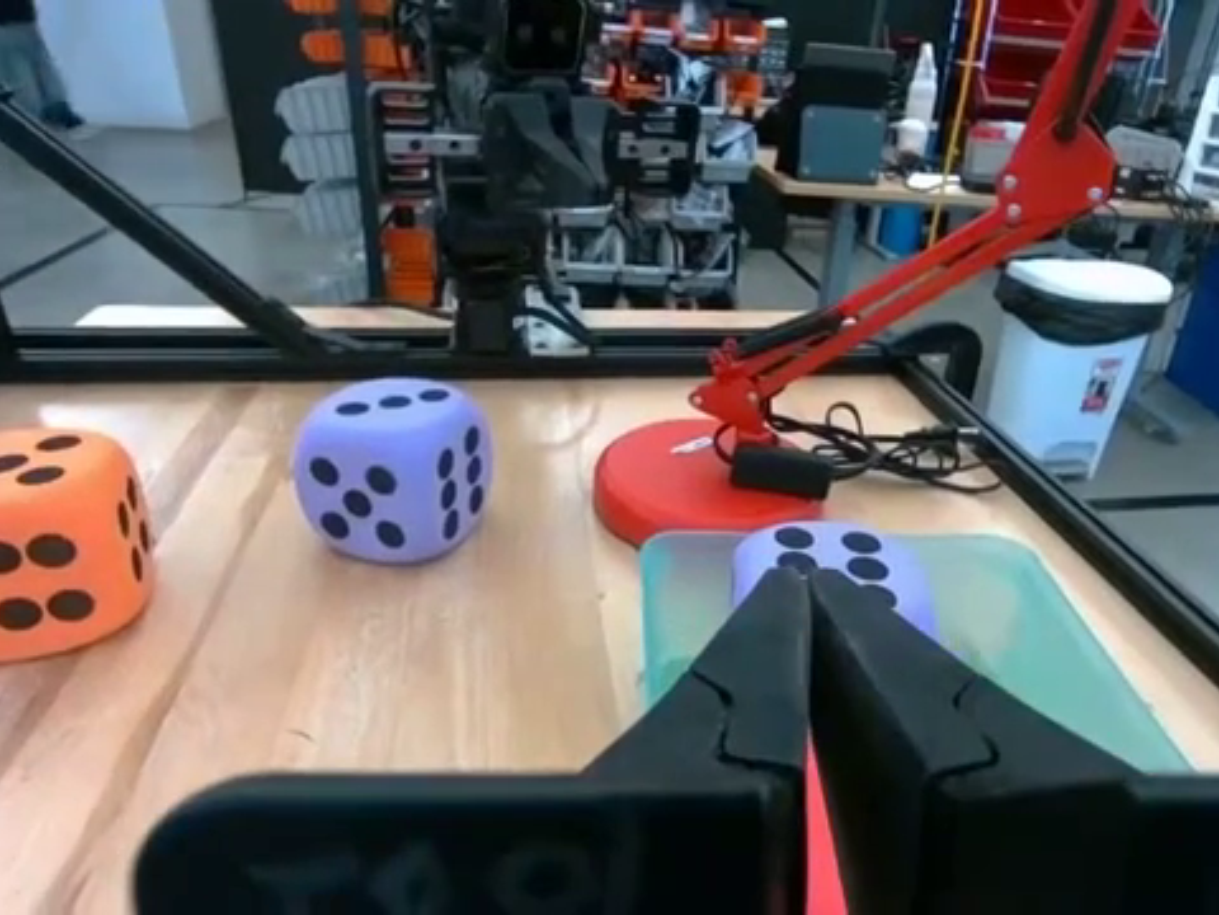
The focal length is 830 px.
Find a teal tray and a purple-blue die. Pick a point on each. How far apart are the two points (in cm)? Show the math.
Teal tray: pixel (1012, 626), depth ~ 38.4 cm
Purple-blue die: pixel (392, 453), depth ~ 41.9 cm
Gap in the image plane ~ 31.4 cm
Depth gap = 41.9 - 38.4 = 3.5 cm
Straight-line distance = sqrt(gap in the image plane**2 + depth gap**2) = sqrt(31.4**2 + 3.5**2) = 31.6 cm
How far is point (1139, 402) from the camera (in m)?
2.90
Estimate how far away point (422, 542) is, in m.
0.44
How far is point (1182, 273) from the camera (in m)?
2.96
